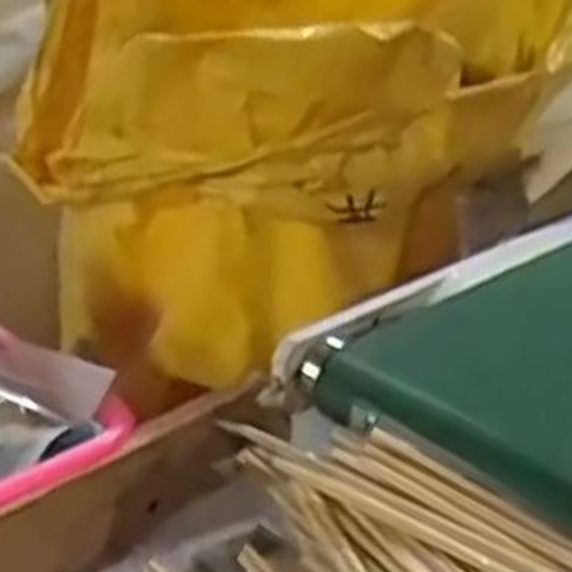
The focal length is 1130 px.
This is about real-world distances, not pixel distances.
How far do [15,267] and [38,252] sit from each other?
0.104 feet

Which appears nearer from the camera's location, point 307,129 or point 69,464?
point 69,464

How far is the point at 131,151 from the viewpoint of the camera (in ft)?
2.461

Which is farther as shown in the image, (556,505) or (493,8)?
(493,8)

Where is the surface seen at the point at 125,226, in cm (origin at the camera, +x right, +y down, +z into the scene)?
(-11.2, -4.1, 80.5)

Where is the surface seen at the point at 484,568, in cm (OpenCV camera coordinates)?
(9.4, 13.3, 52.3)

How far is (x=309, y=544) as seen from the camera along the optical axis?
585mm

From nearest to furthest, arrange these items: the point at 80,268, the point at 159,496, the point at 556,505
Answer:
the point at 556,505, the point at 159,496, the point at 80,268

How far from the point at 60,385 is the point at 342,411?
0.181 meters

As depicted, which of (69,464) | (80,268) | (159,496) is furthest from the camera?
(80,268)

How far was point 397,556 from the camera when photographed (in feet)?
1.789

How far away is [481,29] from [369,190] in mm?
300

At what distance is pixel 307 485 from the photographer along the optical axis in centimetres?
59.3

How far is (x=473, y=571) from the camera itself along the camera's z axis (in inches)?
20.63

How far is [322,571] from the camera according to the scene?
1.872 feet

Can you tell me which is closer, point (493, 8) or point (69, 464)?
point (69, 464)

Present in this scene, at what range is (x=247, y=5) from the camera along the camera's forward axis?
104.8 centimetres

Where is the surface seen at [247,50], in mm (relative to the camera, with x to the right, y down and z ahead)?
(-22, -143, 693)

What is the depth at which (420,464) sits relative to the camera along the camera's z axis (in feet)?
1.919

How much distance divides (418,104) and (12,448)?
0.334 m

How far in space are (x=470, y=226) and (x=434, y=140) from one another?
1134 mm

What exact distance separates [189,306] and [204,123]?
159mm

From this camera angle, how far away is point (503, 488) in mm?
555
